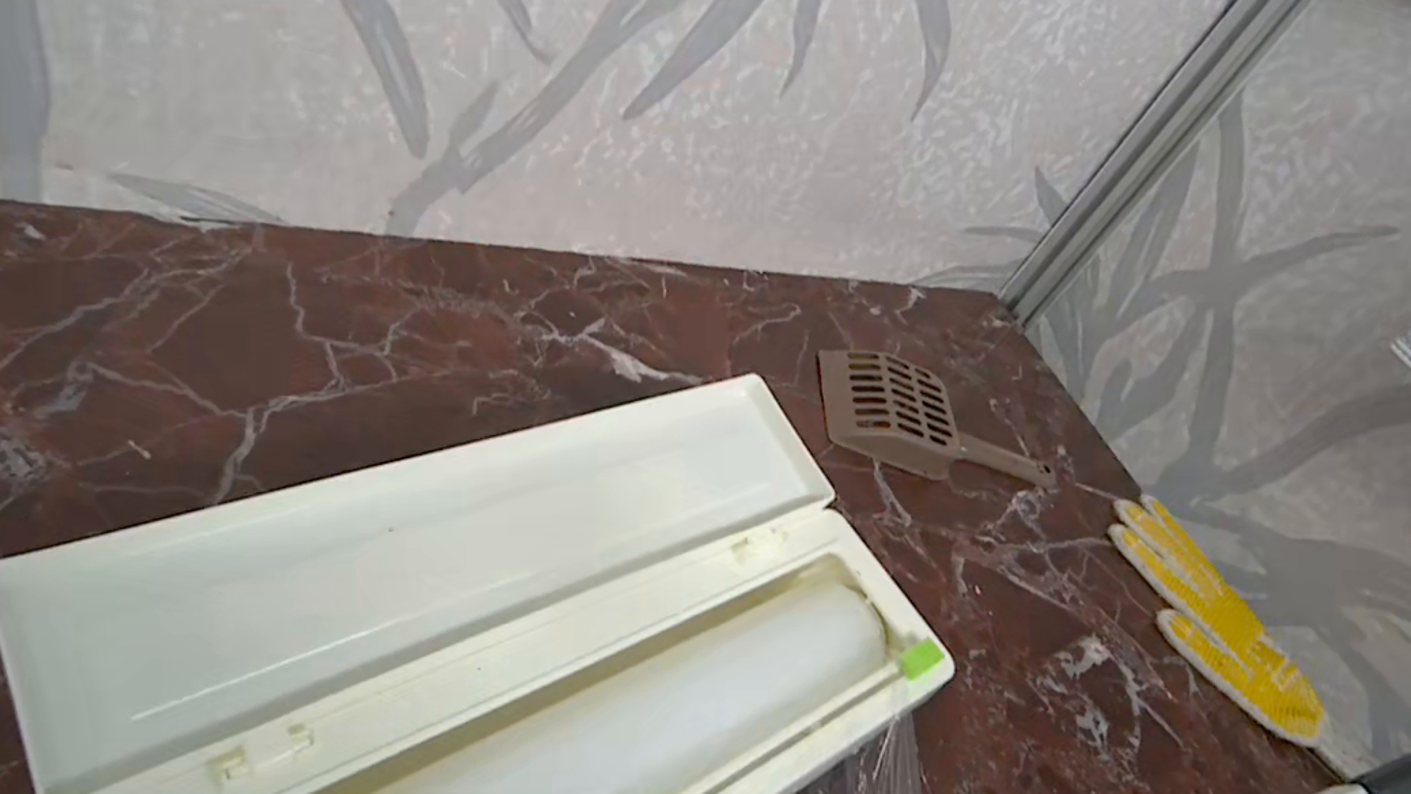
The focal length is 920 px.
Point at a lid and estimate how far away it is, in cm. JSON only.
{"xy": [680, 458], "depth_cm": 43.2}
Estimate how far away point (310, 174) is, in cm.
54.8
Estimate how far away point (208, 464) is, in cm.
42.0
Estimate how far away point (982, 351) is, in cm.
77.6
